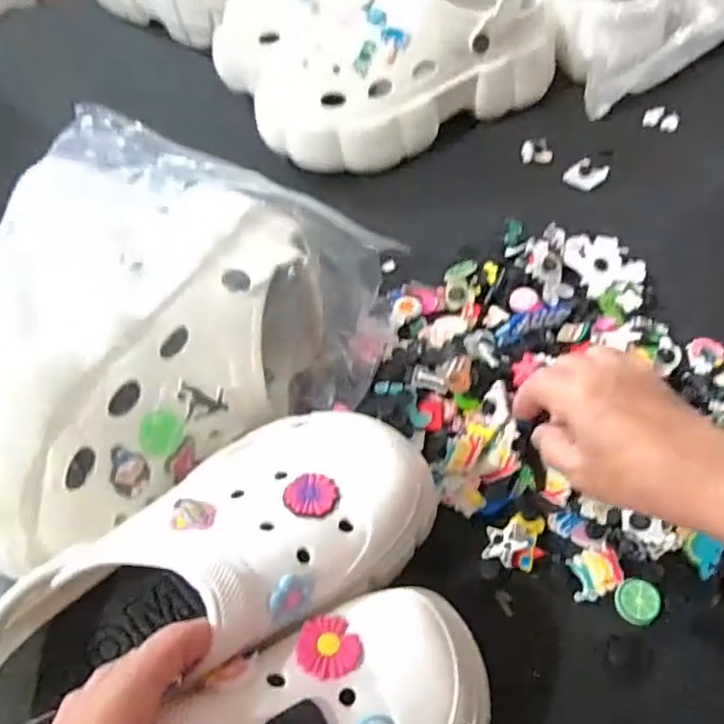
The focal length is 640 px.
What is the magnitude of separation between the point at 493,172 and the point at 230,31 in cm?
28.0

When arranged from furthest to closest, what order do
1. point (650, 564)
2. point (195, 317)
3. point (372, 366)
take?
point (372, 366) > point (195, 317) > point (650, 564)

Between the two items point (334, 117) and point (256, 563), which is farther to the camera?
point (334, 117)

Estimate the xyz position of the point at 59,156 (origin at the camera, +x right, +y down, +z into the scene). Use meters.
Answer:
(-0.200, -0.132, 0.498)

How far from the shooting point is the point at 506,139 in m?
0.62

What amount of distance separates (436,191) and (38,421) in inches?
15.13

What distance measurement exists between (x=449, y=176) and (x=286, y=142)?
0.14m

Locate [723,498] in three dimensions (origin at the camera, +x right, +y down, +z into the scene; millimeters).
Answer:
(167, 62, 270)

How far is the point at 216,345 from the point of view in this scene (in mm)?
391

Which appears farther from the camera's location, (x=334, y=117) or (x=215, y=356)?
(x=334, y=117)

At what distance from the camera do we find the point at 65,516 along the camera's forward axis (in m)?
0.34

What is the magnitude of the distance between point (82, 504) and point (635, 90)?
0.58 metres

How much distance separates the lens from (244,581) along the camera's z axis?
10.58 inches

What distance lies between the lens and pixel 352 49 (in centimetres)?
59.1

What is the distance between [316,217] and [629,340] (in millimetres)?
222

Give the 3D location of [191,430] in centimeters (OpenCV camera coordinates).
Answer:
(-9.6, 4.2, 38.1)

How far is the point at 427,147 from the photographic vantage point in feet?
2.05

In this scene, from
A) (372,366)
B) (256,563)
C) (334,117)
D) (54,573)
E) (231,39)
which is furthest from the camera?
(231,39)

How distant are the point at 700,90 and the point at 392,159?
311mm

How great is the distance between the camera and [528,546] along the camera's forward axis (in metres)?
0.35

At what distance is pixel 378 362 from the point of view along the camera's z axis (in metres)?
0.47

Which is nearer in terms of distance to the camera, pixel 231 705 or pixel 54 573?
pixel 231 705

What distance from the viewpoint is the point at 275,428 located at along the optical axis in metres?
0.36
